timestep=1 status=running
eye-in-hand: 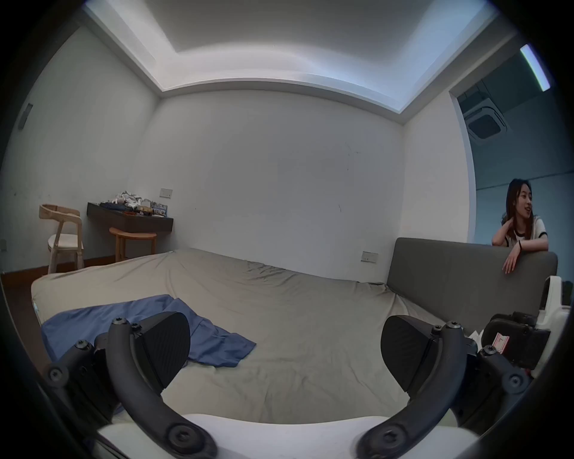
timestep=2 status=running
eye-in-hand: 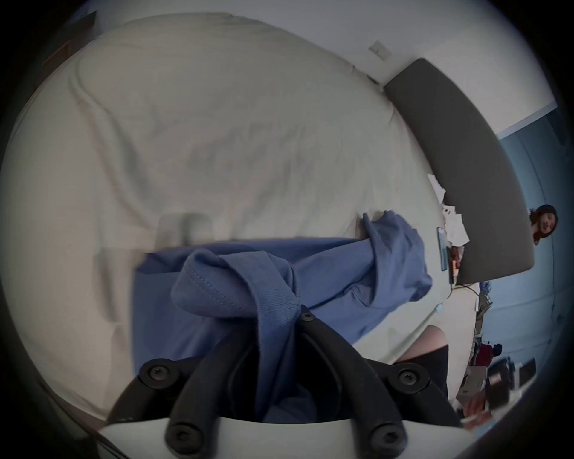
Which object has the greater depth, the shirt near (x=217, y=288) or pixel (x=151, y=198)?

pixel (x=151, y=198)

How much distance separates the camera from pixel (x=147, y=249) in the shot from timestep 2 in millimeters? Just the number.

117

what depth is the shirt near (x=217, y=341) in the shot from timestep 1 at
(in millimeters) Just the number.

413

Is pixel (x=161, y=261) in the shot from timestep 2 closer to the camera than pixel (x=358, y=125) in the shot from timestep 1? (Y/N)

Y

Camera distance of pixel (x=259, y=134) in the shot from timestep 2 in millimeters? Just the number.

206

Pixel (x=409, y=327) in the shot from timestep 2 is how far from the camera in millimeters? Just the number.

268

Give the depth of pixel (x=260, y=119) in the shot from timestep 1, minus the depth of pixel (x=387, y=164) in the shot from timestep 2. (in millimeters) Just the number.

1127

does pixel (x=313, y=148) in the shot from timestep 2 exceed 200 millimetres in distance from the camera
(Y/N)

Y

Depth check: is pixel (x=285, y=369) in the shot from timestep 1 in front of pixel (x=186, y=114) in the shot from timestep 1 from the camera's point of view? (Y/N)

Y

